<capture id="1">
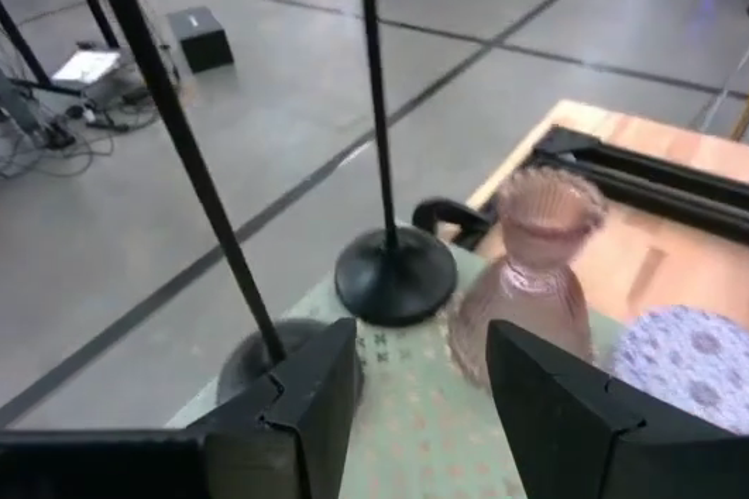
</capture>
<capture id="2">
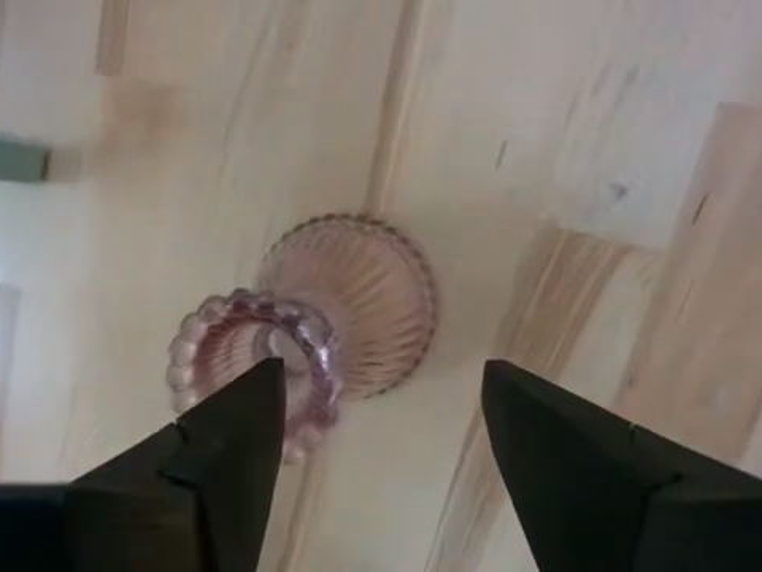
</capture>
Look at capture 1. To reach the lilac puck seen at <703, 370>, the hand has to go right.
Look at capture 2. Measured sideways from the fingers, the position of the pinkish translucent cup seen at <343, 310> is 0.009 m left.
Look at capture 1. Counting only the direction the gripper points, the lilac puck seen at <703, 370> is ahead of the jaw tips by 0.041 m.
